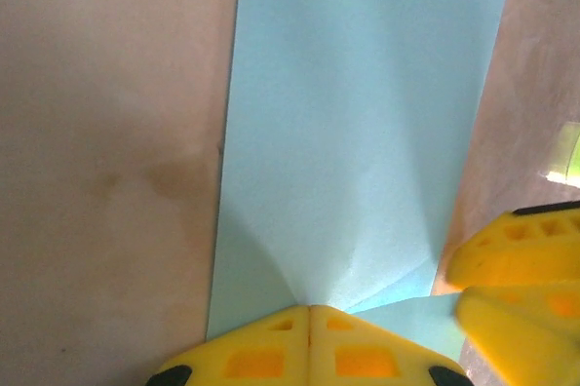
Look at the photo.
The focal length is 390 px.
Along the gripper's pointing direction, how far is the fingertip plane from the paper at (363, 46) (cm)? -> Estimated 2 centimeters.
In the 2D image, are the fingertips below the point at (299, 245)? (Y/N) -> Y.
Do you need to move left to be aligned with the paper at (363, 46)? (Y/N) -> N
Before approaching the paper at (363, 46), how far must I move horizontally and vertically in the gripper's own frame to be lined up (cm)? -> The gripper should go 1 centimeter right and 6 centimeters up.
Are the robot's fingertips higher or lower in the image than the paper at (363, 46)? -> In the image, the robot's fingertips appear lower than the paper at (363, 46).
